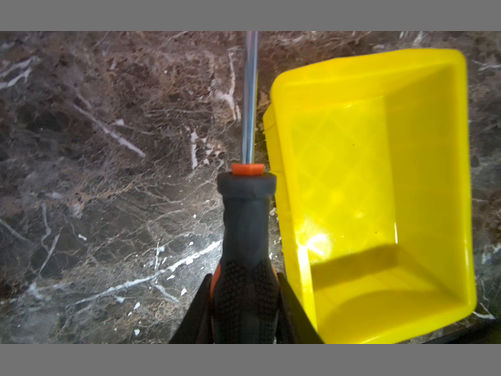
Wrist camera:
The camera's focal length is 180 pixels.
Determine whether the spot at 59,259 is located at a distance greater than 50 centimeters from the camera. No
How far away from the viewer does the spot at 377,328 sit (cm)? 16.6 centimeters.
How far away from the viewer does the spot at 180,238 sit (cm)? The spot at 180,238 sits about 20.7 centimeters away.
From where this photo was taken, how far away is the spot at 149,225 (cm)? Estimated at 20.2 centimeters.
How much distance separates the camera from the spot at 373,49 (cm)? Around 22.1 centimeters.
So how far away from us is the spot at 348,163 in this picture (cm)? It's roughly 22.2 centimeters from the lens.
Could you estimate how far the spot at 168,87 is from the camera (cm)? I'd estimate 19.5 centimeters.
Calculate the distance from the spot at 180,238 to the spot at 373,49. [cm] My estimate is 32.4 centimeters.
